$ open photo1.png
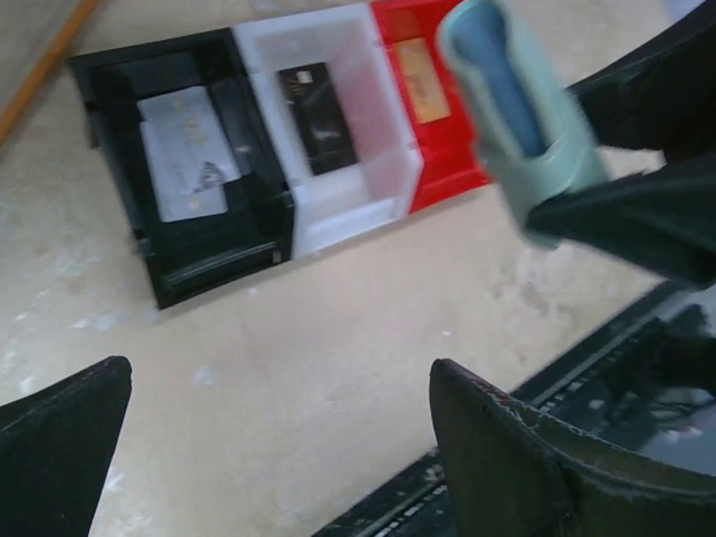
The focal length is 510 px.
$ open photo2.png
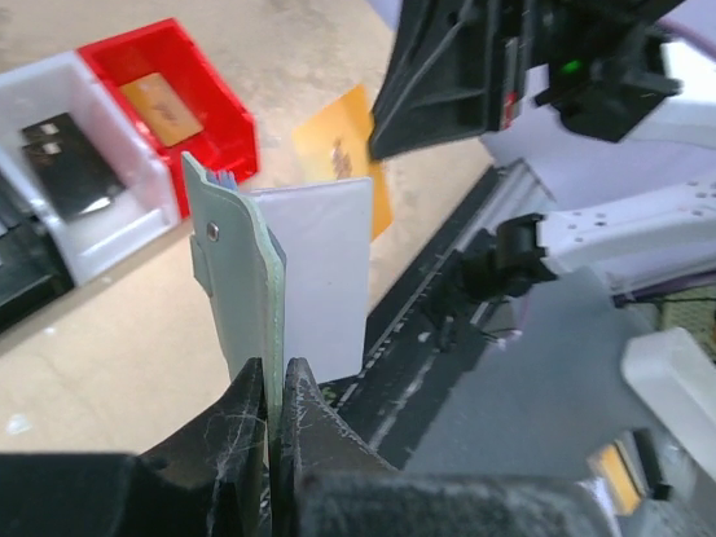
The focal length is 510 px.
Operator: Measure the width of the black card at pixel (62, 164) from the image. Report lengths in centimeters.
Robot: Approximately 6.7 centimetres.
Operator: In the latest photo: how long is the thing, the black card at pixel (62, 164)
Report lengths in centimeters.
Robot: That's around 10.7 centimetres.
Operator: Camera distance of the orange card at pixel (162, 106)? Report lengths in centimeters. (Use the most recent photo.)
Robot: Around 57.8 centimetres.
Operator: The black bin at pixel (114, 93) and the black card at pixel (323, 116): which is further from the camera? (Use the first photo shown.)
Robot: The black card, it's more distant.
